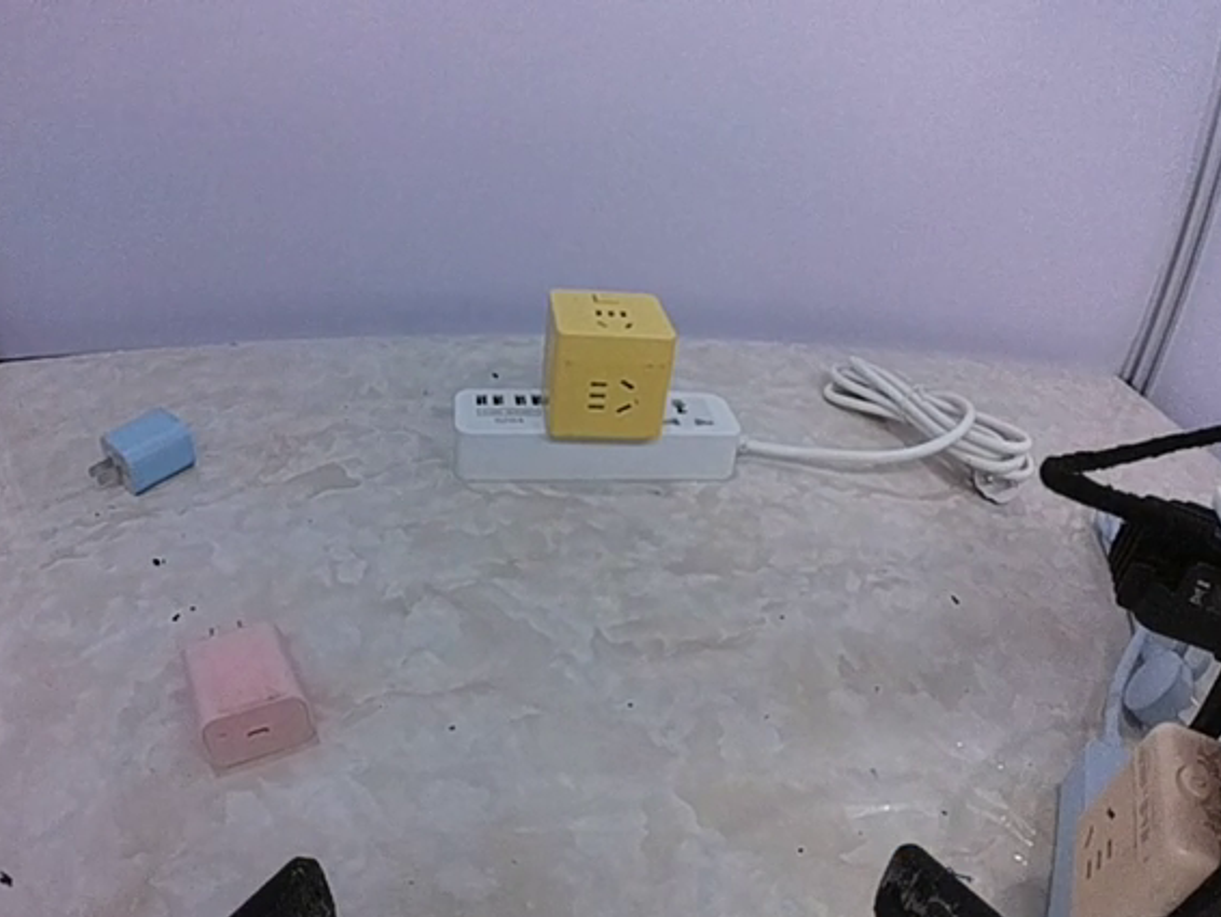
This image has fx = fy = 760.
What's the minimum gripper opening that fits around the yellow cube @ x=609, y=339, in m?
0.063 metres

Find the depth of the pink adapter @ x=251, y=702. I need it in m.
0.240 metres

